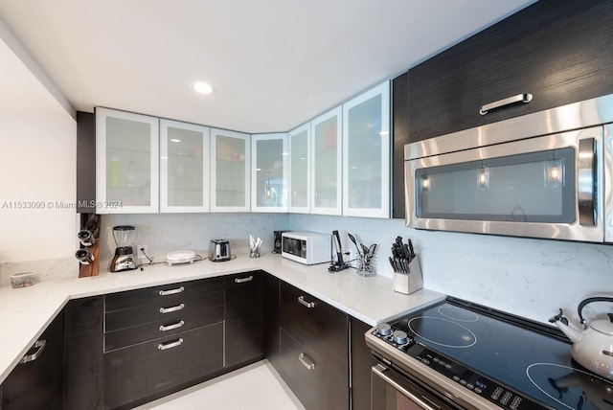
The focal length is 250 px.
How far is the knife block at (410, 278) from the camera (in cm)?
156.0
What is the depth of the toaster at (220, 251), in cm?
242.6
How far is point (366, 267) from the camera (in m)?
1.94
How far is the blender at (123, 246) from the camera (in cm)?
210.9
